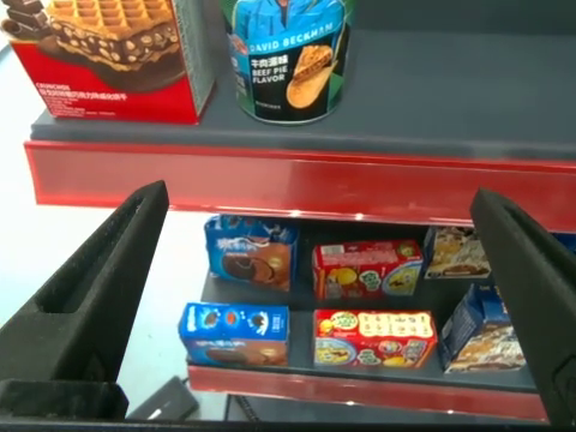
does the green chip can @ (288, 60) exceed 40 cm in distance from the camera
Yes or no?
Answer: no
does the red wafer box @ (101, 60) exceed 10 cm in distance from the camera
Yes or no?
Answer: yes
does the surface at (61, 387) exceed 10 cm in distance from the camera
Yes or no?
Answer: no
does the surface at (423, 22) exceed 40 cm in distance from the camera
Yes or no?
Answer: no
does the surface at (121, 287) exceed 20 cm in distance from the camera
Yes or no?
Answer: no
does the surface at (261, 184) exceed 33 cm in distance from the camera
Yes or no?
Answer: no
Which one is closer to the lens, the surface at (346, 174) or the surface at (21, 286), in this image?
Answer: surface at (346, 174)
